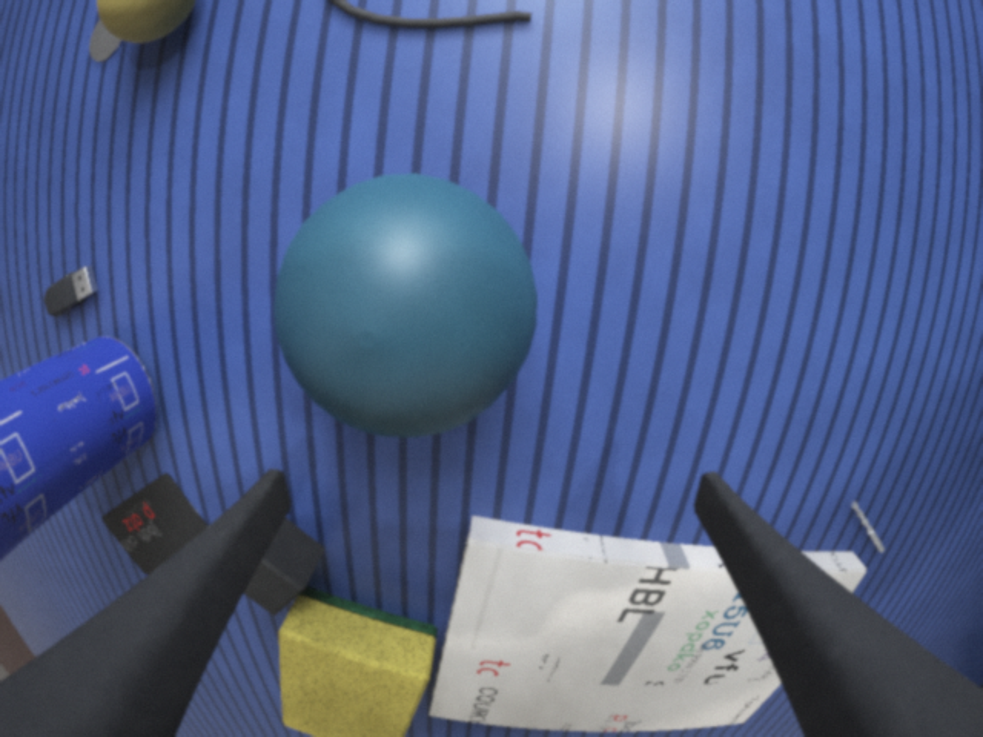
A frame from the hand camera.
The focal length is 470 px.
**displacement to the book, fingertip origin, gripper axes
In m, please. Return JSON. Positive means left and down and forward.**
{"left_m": -0.048, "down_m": 0.103, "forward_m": 0.036}

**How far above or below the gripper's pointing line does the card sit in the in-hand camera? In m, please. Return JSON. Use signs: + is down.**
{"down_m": 0.075}

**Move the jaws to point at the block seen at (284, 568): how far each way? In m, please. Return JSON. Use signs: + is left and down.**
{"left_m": 0.081, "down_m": 0.063}

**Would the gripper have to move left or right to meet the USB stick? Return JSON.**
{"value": "left"}

